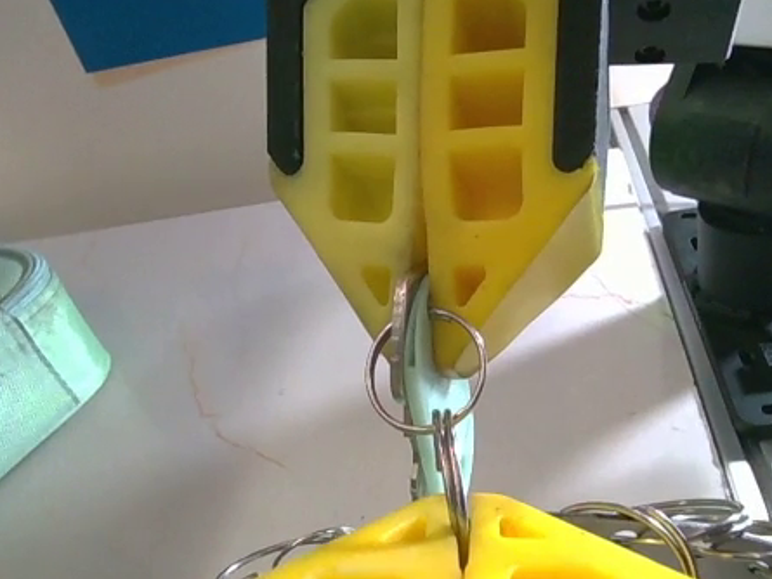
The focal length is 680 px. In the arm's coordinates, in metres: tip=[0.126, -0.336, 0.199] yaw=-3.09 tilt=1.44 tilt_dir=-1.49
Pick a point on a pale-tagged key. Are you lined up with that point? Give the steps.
Pale-tagged key: at (425, 420)
Spot straight below the gripper: (467, 533)
Gap right in the image ≈ -0.004 m
Gap up in the image ≈ 0.013 m
Image right, in the arm's axes = (cos(yaw), sin(yaw)) = (cos(-3.09), sin(-3.09)) = (-0.999, -0.052)
Image up, in the arm's axes = (-sin(yaw), cos(yaw)) = (0.052, -0.999)
Move = gap right × image right + gap up × image up = -0.004 × (-0.999, -0.052) + 0.013 × (0.052, -0.999) = (0.005, -0.013) m
Goal = tip + move = (0.126, -0.336) + (0.005, -0.013) = (0.131, -0.349) m
Distance to move = √(0.005² + (-0.013)²) = 0.014 m
Lined up (within 0.02 m)? 0.014 < 0.02, so yes
